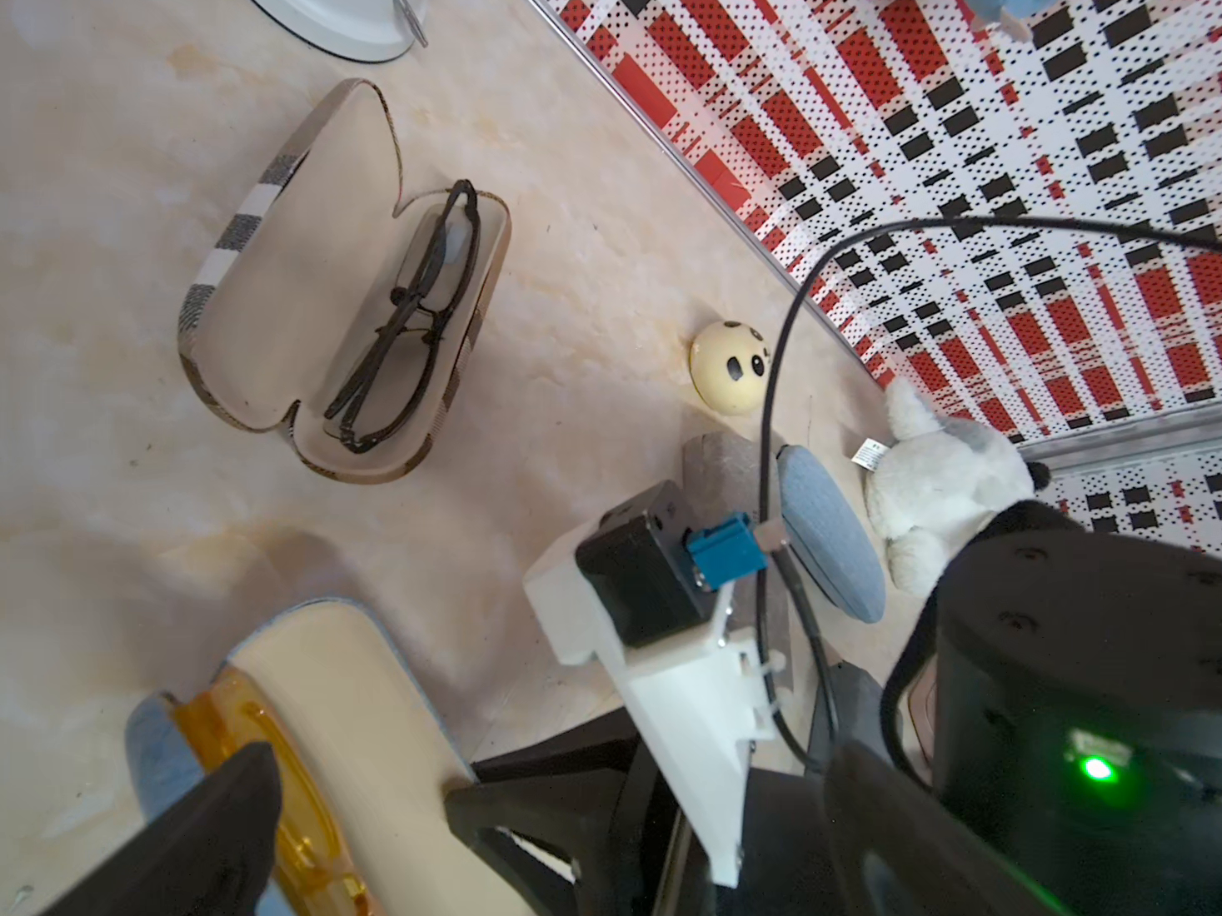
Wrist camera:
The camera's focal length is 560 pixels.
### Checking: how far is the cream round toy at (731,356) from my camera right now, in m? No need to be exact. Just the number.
0.40

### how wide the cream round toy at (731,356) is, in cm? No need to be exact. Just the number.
6

